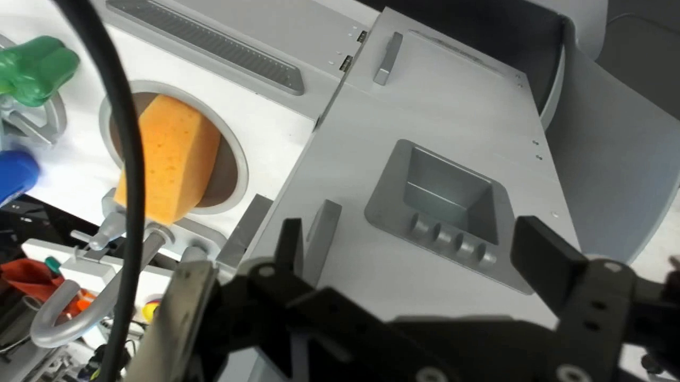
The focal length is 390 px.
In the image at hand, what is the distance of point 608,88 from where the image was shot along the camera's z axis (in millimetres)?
434

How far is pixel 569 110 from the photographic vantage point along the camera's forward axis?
1.744 feet

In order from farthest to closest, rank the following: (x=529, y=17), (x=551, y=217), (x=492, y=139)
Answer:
1. (x=529, y=17)
2. (x=492, y=139)
3. (x=551, y=217)

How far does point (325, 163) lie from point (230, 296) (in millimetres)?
209

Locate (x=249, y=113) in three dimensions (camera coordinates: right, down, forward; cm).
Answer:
(-8.0, -7.0, 34.9)

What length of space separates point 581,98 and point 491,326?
1.664ft

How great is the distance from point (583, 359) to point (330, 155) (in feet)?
0.865

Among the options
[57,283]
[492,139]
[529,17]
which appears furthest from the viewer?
[57,283]

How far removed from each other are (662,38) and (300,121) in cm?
82.3

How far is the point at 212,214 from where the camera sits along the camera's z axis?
1.461ft

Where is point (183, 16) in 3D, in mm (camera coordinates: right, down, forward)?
(-152, -171, 381)

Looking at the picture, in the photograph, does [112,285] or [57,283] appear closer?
[112,285]

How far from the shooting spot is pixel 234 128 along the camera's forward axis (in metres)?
0.364

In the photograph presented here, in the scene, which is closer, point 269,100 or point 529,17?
point 269,100

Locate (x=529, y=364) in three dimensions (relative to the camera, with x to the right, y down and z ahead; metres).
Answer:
(0.040, 0.036, 0.081)

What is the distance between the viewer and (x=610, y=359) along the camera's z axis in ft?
0.238

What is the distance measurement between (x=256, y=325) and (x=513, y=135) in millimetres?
449

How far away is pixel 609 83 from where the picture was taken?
0.429 meters

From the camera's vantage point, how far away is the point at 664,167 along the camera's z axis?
40.1 centimetres

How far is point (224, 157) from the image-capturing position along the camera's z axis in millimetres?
392

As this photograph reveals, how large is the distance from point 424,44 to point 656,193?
0.350m

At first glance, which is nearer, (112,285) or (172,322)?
(172,322)

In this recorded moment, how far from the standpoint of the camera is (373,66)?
462 millimetres
